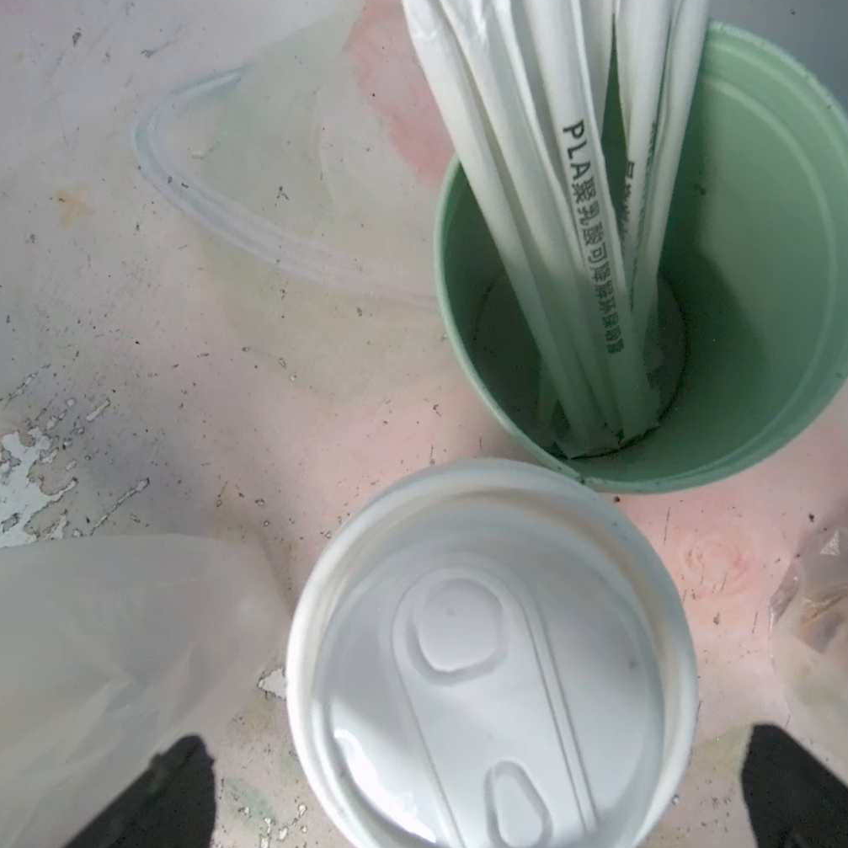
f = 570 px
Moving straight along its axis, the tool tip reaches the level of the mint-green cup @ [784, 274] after 113 millimeters.
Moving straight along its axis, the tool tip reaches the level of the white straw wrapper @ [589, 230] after 105 millimeters.
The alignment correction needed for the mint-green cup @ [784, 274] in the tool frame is 96 millimeters to the right and 51 millimeters up.
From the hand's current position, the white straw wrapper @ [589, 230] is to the right.
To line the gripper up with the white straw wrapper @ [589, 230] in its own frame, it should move 34 millimeters to the right and 63 millimeters up.
